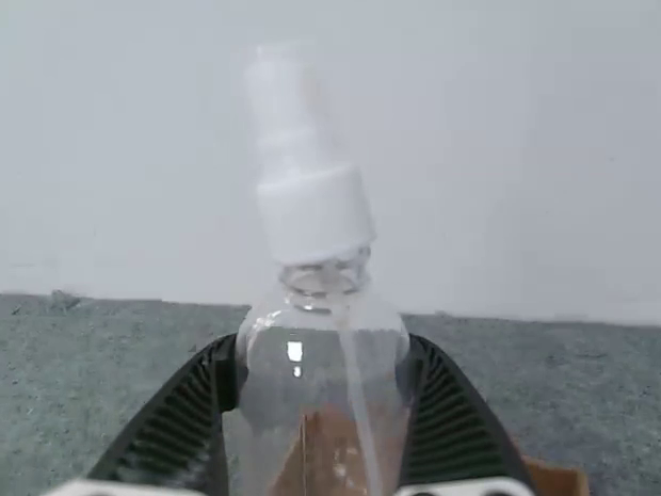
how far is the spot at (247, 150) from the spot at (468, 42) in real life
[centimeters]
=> A straight line from the spot at (468, 42) to the spot at (247, 150) would be 24.2 cm long.
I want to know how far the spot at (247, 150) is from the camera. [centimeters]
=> Relative to the camera, the spot at (247, 150) sits at a depth of 51.6 cm.
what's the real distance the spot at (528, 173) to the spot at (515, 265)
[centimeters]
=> In the real scene, the spot at (528, 173) and the spot at (515, 265) are separated by 10.2 cm, point to point.
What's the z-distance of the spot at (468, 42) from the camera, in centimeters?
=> Relative to the camera, the spot at (468, 42) sits at a depth of 41.1 cm.
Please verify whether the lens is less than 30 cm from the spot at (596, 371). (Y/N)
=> N.
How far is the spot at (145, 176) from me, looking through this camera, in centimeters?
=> The spot at (145, 176) appears at a camera distance of 56.0 cm.
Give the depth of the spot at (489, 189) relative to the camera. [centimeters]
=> The range from the camera to the spot at (489, 189) is 47.4 cm.
